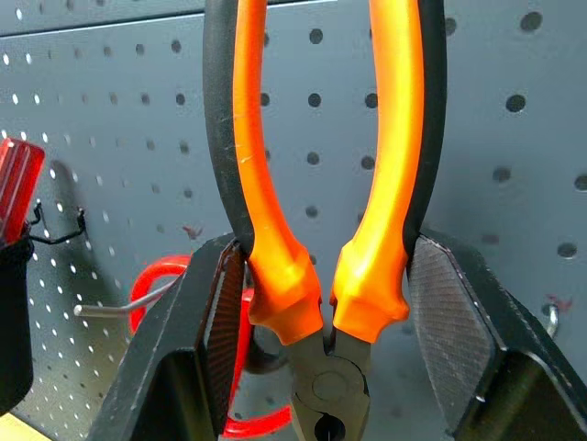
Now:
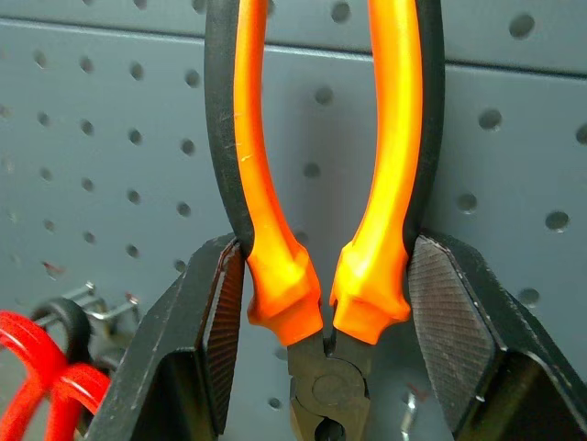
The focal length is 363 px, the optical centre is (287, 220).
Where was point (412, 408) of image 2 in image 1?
[554, 318]
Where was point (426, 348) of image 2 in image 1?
on the gripper
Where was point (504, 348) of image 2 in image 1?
on the gripper
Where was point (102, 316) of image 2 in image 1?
hidden
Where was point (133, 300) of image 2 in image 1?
hidden
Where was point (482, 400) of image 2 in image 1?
on the gripper
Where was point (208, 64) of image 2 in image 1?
on the gripper
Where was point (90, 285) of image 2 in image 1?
hidden
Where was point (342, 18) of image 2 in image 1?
out of view
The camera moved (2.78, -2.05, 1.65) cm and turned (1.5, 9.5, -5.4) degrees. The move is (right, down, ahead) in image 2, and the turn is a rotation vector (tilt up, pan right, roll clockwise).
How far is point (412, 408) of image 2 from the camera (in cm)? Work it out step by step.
In image 1: (554, 318)
Lens distortion: small
Without the rotation = (554, 318) rotated by (-1.5, -9.5, 5.4) degrees = (463, 338)
Disparity in y = 338 - 408 = -70 px
Pixels from centre = 338 - 220 = 118 px
Depth = (focal length * move down - pixels from centre * move ahead) / disparity = (363 * (-2.05) - 118 * 1.65) / (-70) = (-744.15 - 194.7) / (-70) = -938.85 / (-70) = 13.4 cm
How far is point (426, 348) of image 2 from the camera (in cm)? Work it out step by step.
In image 1: it moves with the camera, so can't triangulate
Depth by eye: about 8.2 cm
